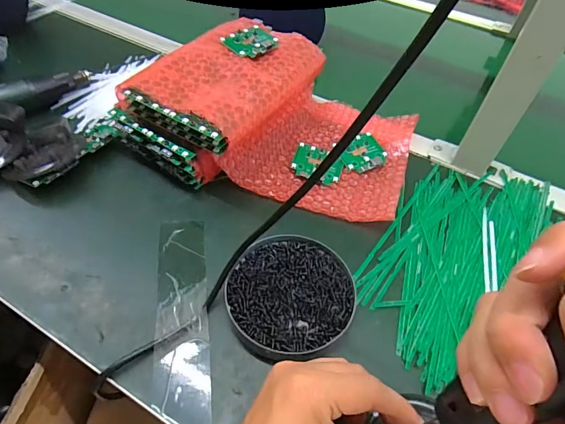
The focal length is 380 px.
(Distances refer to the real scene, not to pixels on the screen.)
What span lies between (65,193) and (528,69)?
494mm

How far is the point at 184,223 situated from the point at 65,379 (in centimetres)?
23.5

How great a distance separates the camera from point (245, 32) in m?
0.461

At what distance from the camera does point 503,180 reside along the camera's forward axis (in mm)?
465

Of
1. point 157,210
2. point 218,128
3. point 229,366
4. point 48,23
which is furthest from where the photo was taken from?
point 48,23

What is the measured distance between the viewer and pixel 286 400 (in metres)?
0.224

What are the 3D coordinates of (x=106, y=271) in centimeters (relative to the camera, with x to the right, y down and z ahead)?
(-16.8, 5.6, 36.4)

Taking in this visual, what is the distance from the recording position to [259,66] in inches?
17.04

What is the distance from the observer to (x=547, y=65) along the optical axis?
35.9 centimetres

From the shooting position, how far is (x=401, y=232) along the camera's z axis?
1.345 ft

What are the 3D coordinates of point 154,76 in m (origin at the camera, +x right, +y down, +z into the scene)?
(-0.133, -0.139, 0.395)

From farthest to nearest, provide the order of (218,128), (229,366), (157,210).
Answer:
(157,210) → (218,128) → (229,366)

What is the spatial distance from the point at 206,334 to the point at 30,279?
0.567 ft

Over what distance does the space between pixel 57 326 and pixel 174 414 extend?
12.9cm

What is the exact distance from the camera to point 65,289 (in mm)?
348

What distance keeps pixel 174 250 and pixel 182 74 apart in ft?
0.613

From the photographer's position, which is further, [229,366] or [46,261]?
[46,261]

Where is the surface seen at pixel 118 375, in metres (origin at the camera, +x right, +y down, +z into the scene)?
(-0.130, 0.129, 0.303)

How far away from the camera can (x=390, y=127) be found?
1.667ft

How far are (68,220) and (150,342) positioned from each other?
174 mm

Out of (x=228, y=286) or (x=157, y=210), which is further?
(x=157, y=210)

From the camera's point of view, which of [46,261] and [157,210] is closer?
[46,261]

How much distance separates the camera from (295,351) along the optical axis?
307 millimetres
